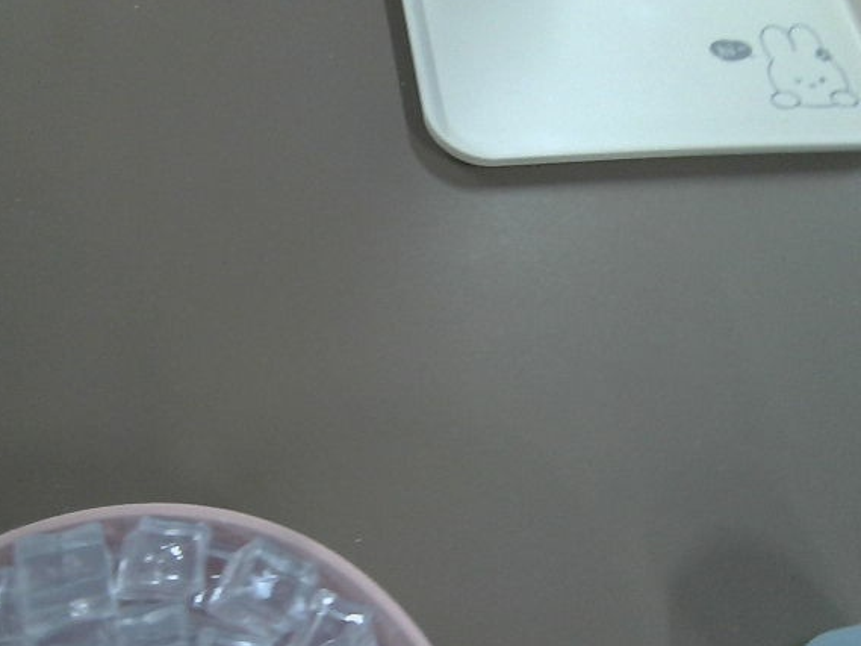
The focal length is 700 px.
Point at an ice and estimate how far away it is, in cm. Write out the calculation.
Location: (180, 555)
Edges: (119, 556), (205, 565)
Size in pixels = √((205 - 119)² + (565 - 556)²) = 86 px
True size ≈ 2.7 cm
Depth = focal length · true size / size in pixels = 700 · 2.7 / 86 = 22.0 cm
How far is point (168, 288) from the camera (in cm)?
32.6
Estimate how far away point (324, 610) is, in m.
0.221
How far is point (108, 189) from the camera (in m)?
0.341
